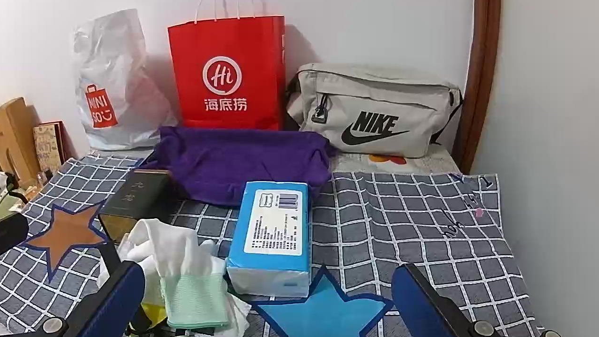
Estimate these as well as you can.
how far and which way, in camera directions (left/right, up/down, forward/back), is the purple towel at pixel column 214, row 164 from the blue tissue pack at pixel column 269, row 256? 10.7 centimetres to the left, 11.3 centimetres up and 25.5 centimetres forward
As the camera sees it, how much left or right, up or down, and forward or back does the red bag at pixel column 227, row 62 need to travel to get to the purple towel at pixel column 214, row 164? 2.3 centimetres to the left, 20.8 centimetres down and 1.0 centimetres forward
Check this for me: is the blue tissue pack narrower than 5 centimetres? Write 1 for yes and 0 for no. 0
